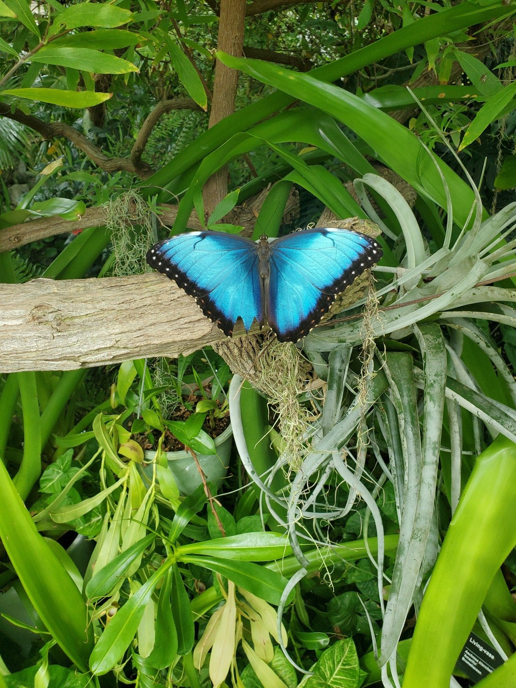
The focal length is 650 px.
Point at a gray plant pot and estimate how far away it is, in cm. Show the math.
Position in the image: (190, 467)
Edges: (147, 477), (229, 455)
Apparent span = √((229 - 147)² + (477 - 455)²) = 85 px
True span ≈ 7.1 cm
Depth = focal length · true span / apparent span = 650 · 7.1 / 85 = 54.3 cm
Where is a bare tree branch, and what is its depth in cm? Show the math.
Position in the image: (153, 121)
Edges: (130, 159), (182, 97)
Apparent span = √((182 - 130)² + (159 - 97)²) = 81 px
True span ≈ 7.6 cm
Depth = focal length · true span / apparent span = 650 · 7.6 / 81 = 61.0 cm
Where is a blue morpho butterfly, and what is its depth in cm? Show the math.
Position in the image: (266, 274)
Edges: (152, 266), (377, 260)
Apparent span = √((377 - 152)² + (266 - 260)²) = 225 px
True span ≈ 12.5 cm
Depth = focal length · true span / apparent span = 650 · 12.5 / 225 = 36.1 cm
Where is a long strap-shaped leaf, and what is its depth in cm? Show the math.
Position in the image: (427, 489)
Edges: (383, 662), (441, 332)
Apparent span = √((441 - 383)² + (662 - 332)²) = 335 px
True span ≈ 18.1 cm
Depth = focal length · true span / apparent span = 650 · 18.1 / 335 = 35.1 cm
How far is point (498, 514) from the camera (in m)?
0.346
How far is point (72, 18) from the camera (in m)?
0.346
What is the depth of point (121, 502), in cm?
52.3
